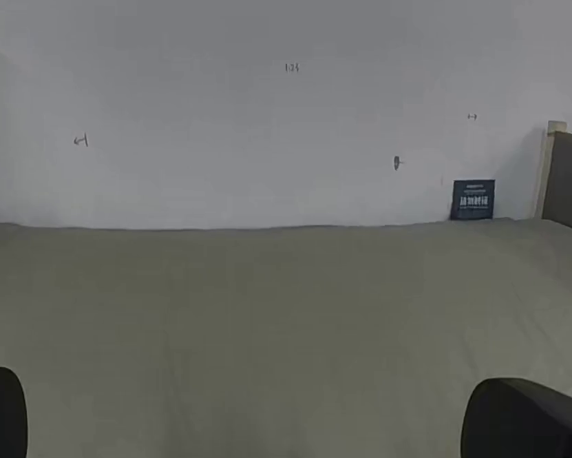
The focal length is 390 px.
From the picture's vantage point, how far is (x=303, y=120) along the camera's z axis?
1.120 metres

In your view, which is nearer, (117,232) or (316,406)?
(316,406)

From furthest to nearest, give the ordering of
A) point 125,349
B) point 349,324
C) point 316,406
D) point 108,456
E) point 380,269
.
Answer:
point 380,269
point 349,324
point 125,349
point 316,406
point 108,456

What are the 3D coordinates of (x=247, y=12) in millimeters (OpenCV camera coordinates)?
(-100, -609, 985)

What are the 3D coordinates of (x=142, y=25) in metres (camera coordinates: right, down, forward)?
(-0.403, -0.581, 0.960)

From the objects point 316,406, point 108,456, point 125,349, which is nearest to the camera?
point 108,456

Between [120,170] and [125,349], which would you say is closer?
[125,349]

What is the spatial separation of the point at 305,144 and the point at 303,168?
72 millimetres

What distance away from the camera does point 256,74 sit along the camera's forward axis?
3.461 feet

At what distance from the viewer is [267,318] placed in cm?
71.4

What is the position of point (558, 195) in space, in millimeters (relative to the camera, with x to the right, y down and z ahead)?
(939, -93, 1138)

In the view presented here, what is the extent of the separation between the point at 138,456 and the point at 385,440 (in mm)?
308

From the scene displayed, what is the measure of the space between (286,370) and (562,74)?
1400 mm

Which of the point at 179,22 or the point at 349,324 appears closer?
the point at 349,324

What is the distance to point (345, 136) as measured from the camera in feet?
3.776

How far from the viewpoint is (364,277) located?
34.31 inches

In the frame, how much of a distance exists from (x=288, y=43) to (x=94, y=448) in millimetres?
1054

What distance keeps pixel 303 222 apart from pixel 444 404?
0.798 metres

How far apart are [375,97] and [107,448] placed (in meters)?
1.093

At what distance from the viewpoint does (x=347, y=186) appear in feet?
3.967

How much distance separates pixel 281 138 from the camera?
113.1 cm

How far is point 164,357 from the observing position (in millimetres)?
588

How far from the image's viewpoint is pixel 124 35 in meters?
0.963
